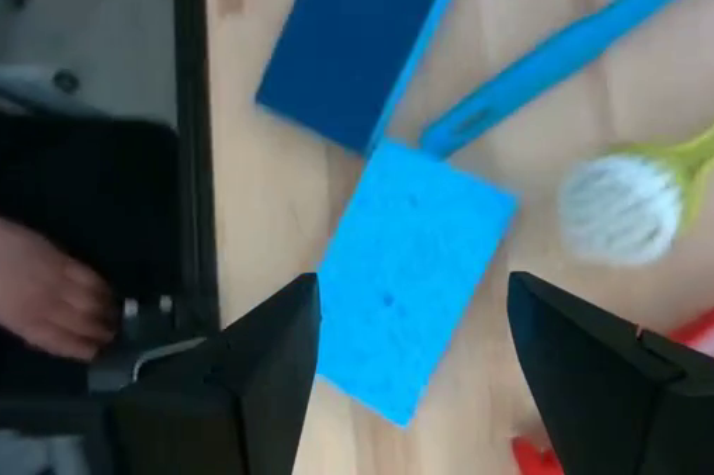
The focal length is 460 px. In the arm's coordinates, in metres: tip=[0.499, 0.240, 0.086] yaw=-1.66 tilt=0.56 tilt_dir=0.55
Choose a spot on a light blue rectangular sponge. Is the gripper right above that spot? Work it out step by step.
Light blue rectangular sponge: pixel (412, 300)
Where the gripper would land: (477, 285)
Error right in the picture ≈ -0.026 m
Error up in the picture ≈ -0.006 m
Picture right, in the arm's axes = (cos(yaw), sin(yaw)) = (cos(-1.66), sin(-1.66)) = (-0.089, -0.996)
Picture up, in the arm's axes = (-sin(yaw), cos(yaw)) = (0.996, -0.089)
Move = error right * picture right + error up * picture up = -0.026 * (-0.089, -0.996) + (-0.006) * (0.996, -0.089) = (-0.004, 0.026) m
Target = tip + move = (0.499, 0.240) + (-0.004, 0.026) = (0.495, 0.266) m
Distance to move = sqrt((-0.004)^2 + 0.026^2) = 0.026 m
Lined up (within 0.02 m)? 0.026 >= 0.02, so no
